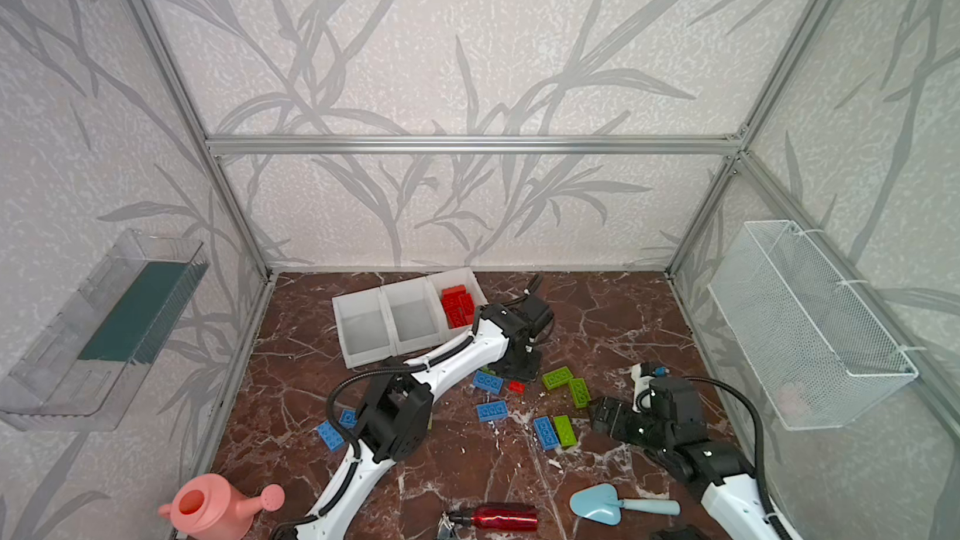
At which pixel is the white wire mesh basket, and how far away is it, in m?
(804, 355), 0.802 m
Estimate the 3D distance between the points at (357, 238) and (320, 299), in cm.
19.3
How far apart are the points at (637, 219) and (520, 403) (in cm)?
59.5
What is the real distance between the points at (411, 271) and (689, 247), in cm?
77.4
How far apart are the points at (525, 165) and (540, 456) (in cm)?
66.2
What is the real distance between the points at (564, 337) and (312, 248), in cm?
73.1
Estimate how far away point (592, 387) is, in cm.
99.7
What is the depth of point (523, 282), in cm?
120.8
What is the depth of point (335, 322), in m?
1.020
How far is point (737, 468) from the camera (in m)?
0.552
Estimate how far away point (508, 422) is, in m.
0.942
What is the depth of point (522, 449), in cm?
90.3
